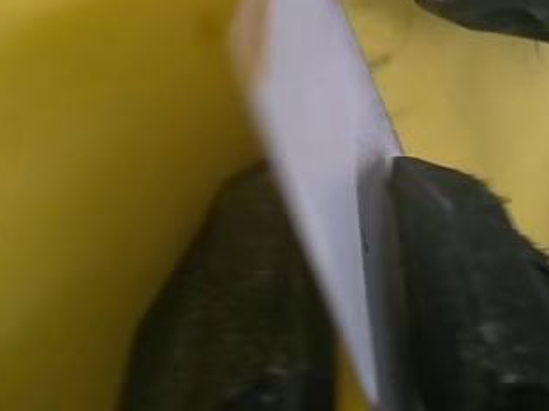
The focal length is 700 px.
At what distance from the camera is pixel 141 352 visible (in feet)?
0.215

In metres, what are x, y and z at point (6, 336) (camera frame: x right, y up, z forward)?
(-0.025, -0.012, 0.066)

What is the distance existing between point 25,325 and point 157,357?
0.014 metres

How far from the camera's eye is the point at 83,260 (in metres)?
0.071

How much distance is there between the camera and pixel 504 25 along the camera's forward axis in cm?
12.0

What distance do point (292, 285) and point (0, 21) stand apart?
0.037 metres

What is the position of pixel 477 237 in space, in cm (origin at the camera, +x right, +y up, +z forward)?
(2.1, -0.3, 7.2)

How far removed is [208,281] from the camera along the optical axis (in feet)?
0.219

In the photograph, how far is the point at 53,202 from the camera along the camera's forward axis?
0.226ft

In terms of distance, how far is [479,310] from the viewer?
64mm

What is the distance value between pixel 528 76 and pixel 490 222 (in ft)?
0.481

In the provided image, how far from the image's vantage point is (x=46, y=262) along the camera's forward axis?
6.8 cm

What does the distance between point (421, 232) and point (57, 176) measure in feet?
0.124

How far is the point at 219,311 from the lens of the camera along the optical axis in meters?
0.063

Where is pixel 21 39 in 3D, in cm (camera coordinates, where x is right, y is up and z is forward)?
(-2.5, 1.6, 6.6)

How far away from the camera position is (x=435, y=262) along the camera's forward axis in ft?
0.231
